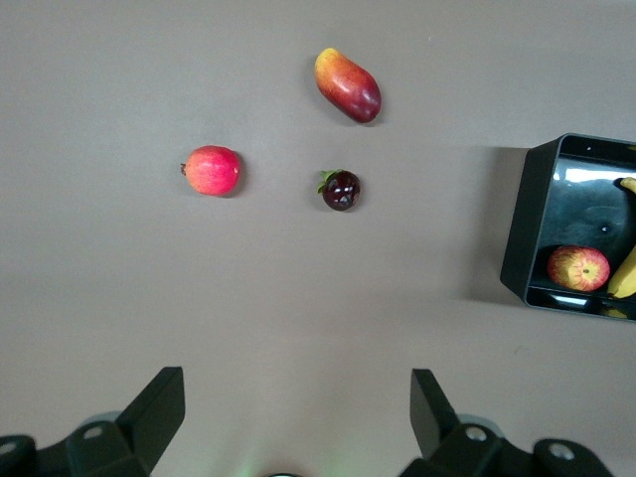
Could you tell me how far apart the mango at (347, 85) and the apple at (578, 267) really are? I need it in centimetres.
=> 43.0 cm.
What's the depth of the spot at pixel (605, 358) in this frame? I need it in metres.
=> 0.651 m.
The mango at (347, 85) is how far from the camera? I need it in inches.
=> 21.4 in.
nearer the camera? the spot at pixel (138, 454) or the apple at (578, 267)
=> The spot at pixel (138, 454).
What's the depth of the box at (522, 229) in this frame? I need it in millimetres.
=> 578 mm.
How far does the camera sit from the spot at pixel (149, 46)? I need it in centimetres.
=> 59.7 cm.
